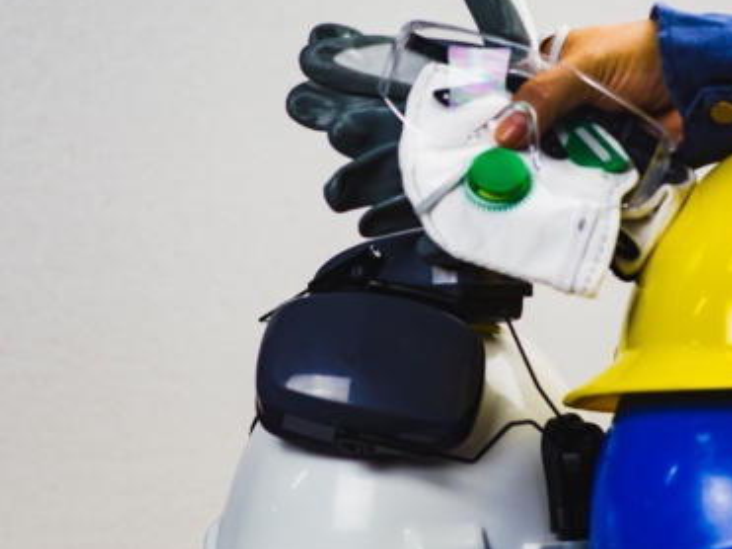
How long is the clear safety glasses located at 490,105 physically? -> 15.6 cm
